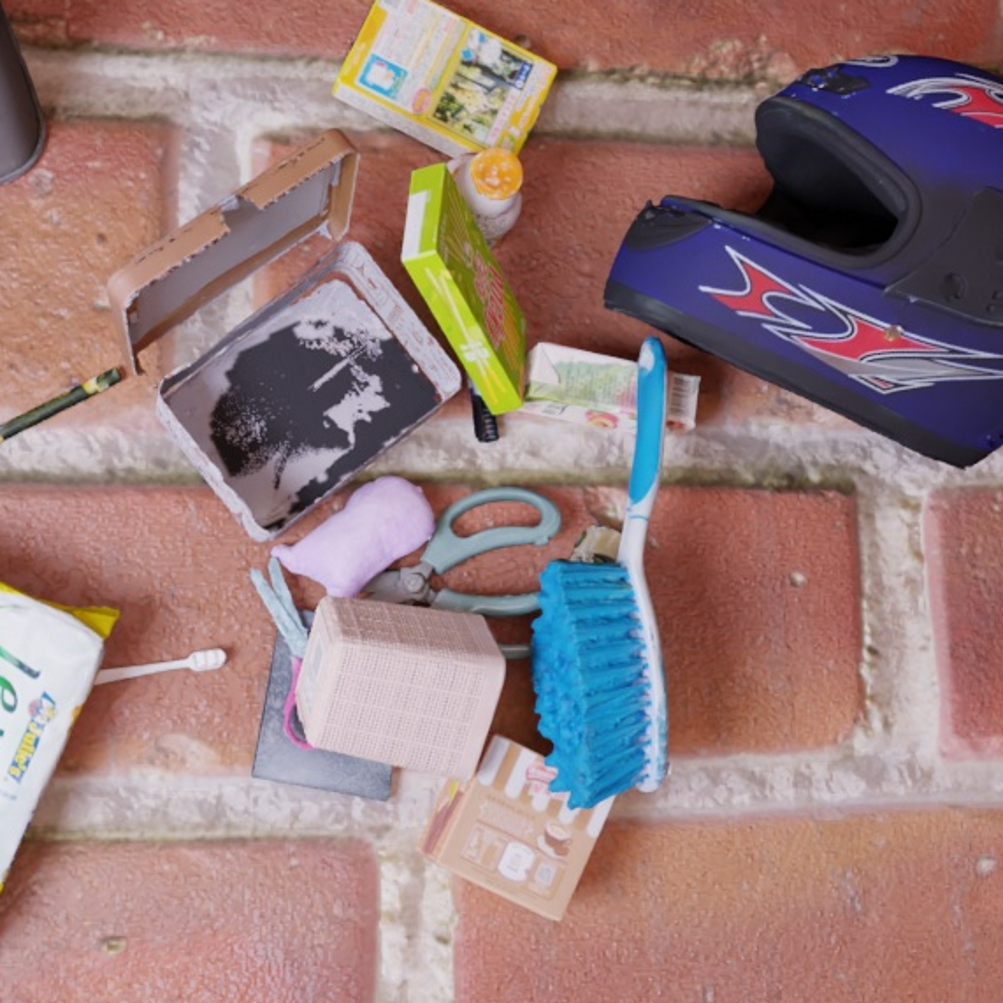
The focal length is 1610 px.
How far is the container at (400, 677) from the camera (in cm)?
103.8
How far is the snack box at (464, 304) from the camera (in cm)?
107.3
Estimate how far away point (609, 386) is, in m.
1.113
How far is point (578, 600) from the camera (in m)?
1.034
